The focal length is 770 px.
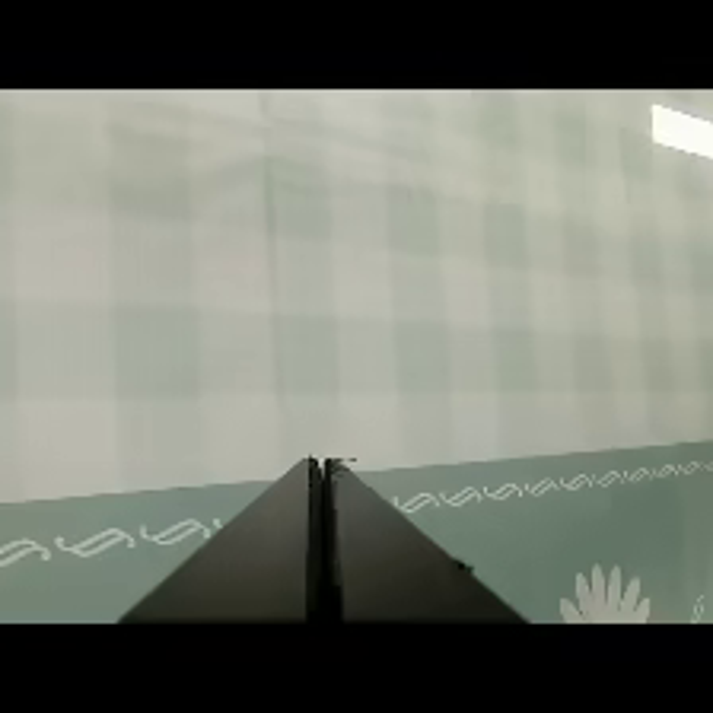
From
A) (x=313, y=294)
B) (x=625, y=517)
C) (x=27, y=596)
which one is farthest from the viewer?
(x=625, y=517)

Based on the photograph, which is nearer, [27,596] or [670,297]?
[27,596]

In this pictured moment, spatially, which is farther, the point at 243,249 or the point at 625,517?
the point at 625,517

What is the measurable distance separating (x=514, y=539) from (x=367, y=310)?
164 mm

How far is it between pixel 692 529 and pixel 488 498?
21.3cm

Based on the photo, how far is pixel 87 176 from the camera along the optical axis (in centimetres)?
32.4

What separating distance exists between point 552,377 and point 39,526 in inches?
12.69

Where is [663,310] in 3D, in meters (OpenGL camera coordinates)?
(0.248, 0.044, -0.572)

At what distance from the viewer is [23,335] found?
301mm

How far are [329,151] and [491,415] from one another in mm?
178

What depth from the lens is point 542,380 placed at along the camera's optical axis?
0.48 metres

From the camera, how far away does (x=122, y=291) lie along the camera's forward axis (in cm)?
32.7

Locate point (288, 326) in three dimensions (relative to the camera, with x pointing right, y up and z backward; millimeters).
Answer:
(-22, 21, -374)

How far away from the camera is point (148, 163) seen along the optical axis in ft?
1.12

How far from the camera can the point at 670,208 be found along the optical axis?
59.5cm

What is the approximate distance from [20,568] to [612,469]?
0.38 m

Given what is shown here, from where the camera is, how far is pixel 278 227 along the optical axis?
0.38 meters

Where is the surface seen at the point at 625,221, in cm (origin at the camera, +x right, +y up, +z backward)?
(21.3, 10.8, -55.7)

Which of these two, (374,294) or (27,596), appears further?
(374,294)

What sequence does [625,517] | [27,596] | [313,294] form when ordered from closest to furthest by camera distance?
[27,596] → [313,294] → [625,517]

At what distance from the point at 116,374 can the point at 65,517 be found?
6.2 cm

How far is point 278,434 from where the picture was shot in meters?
0.36

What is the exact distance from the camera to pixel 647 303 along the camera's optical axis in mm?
560
